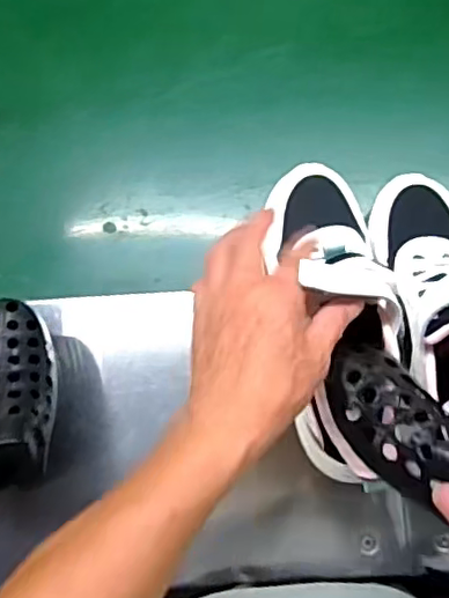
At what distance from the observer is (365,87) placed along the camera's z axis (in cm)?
64.1

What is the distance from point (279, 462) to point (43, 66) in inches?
19.07

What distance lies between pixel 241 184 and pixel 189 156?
6.0 cm

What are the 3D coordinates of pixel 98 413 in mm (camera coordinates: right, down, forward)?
(-107, 94, 604)

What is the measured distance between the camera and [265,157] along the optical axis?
2.104 ft

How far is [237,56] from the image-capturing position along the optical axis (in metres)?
0.65

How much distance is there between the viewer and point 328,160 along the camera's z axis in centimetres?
63.4

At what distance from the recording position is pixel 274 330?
16.02 inches

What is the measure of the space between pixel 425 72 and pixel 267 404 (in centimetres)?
41.9

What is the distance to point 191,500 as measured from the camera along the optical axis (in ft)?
1.22

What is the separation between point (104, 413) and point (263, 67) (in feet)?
1.18

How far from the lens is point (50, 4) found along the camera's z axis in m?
0.67

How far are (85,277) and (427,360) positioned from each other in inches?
12.89

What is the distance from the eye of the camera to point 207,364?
1.375 ft

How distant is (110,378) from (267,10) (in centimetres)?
39.3

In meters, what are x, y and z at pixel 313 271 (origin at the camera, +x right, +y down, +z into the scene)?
(0.058, -0.020, 0.437)

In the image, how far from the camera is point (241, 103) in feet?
2.12

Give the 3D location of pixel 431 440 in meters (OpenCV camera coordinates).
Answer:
(0.125, 0.082, 0.419)
